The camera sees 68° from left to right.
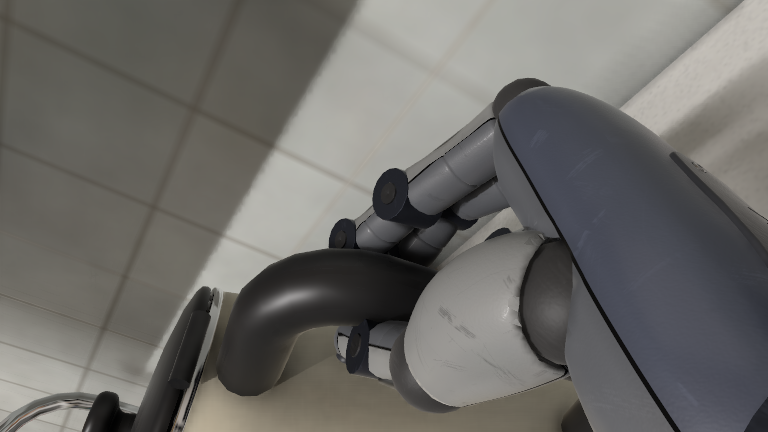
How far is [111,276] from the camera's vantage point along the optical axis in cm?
69.2

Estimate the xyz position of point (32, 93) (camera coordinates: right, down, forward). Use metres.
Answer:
(-0.304, -0.106, 0.493)

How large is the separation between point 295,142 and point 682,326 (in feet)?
1.49

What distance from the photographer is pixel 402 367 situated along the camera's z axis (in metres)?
0.13

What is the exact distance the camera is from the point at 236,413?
0.20 m

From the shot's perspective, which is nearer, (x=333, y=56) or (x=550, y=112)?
(x=550, y=112)

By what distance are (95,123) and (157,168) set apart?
6.6 centimetres

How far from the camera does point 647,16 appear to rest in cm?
39.1

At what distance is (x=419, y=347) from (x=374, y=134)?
384 millimetres

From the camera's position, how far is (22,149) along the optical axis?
0.55m

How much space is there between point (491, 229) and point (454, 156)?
0.41 m

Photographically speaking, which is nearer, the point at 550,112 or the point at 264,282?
the point at 550,112

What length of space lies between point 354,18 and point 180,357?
293mm

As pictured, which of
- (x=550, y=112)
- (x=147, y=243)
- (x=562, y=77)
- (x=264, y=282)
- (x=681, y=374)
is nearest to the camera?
(x=681, y=374)

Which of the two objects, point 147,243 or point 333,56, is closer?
point 333,56

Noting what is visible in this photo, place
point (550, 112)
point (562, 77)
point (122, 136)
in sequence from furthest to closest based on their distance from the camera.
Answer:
1. point (122, 136)
2. point (562, 77)
3. point (550, 112)

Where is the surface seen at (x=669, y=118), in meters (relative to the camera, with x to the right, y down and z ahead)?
(0.197, -0.067, 0.393)

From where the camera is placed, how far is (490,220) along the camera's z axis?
55.5 cm

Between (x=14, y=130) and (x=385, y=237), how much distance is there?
1.642ft

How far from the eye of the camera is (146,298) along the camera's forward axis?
722 millimetres

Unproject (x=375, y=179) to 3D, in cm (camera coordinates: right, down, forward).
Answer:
(-0.8, -3.4, 52.9)

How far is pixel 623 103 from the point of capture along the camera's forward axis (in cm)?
44.3

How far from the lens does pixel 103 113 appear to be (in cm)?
50.2
